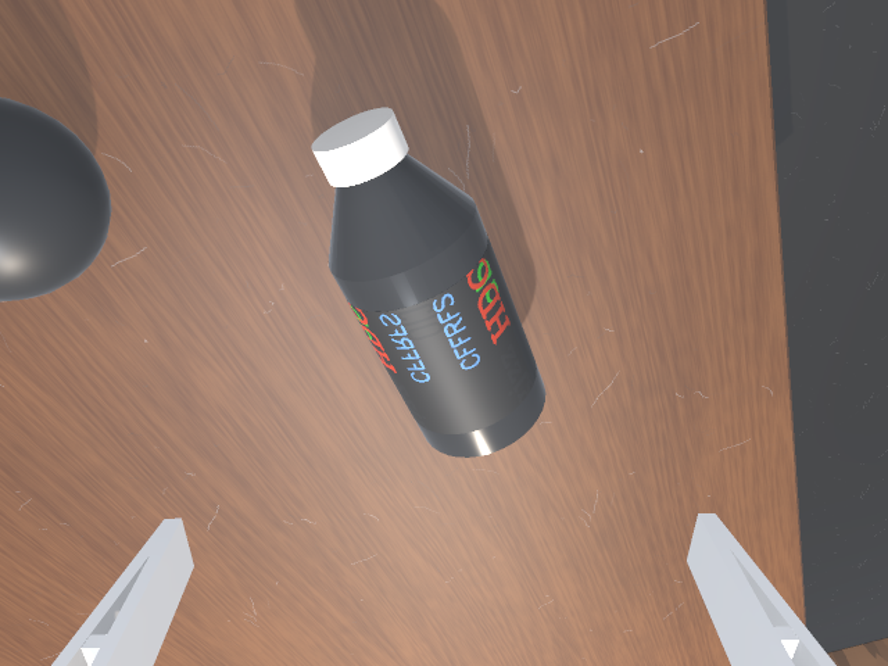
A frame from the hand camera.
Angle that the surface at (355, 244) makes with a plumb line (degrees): 45
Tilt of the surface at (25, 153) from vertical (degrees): 25
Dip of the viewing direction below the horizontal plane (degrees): 54
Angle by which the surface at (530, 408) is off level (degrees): 48
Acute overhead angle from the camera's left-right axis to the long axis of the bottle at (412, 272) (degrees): 69
